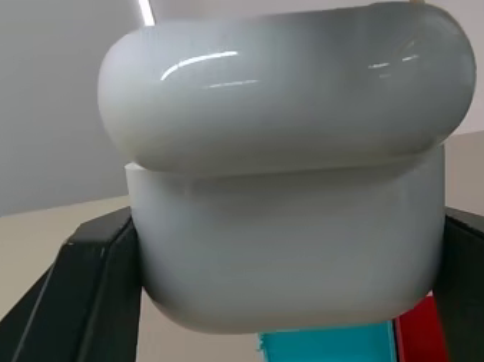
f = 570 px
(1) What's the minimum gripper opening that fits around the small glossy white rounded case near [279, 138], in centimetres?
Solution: 4.7 cm
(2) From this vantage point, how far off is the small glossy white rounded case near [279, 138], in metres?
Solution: 0.071 m
